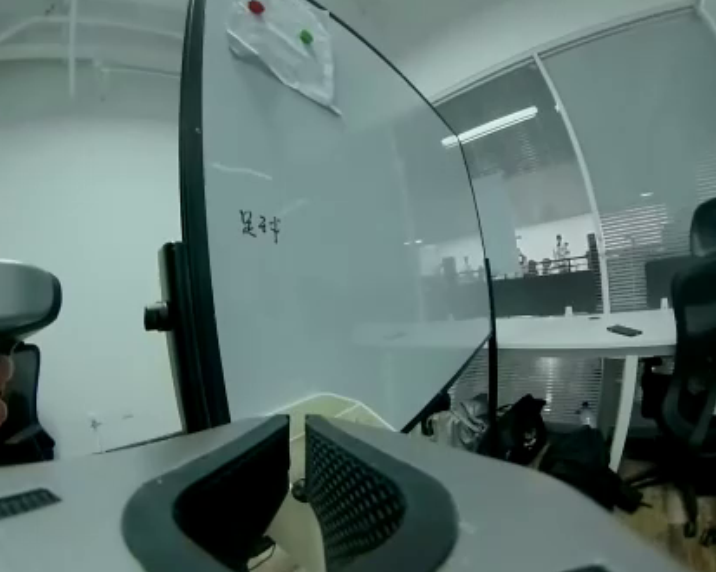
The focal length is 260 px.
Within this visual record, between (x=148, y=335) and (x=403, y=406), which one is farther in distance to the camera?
(x=148, y=335)

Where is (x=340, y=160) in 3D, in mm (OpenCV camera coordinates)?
(-20, -183, 365)

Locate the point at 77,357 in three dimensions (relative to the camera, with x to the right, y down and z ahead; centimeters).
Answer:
(-185.9, 49.5, 110.0)

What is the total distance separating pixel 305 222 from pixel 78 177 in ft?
7.66

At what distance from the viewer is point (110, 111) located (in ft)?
4.54

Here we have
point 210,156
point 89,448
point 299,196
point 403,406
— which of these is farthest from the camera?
point 89,448

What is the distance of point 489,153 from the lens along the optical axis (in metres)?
1.67

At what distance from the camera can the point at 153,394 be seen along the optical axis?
4.879ft

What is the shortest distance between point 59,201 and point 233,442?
2406 mm

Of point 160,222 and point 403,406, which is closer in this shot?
point 403,406

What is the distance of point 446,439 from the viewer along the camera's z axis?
134.0 centimetres

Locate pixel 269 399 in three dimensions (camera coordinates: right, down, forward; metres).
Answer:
(-0.080, 0.108, 0.224)

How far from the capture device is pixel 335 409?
0.26 m

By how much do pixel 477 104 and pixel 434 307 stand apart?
182.1 cm

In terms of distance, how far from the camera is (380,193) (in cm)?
44.9

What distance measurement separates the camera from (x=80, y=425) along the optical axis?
101.8cm

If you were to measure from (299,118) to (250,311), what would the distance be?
25.8 cm

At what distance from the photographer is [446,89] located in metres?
1.73

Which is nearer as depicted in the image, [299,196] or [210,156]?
[210,156]

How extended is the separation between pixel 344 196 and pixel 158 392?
2.09m

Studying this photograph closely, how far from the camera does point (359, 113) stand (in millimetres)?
436

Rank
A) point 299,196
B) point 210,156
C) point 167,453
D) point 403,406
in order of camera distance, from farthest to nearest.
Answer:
point 403,406 → point 299,196 → point 210,156 → point 167,453

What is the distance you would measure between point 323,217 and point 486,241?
1729 mm
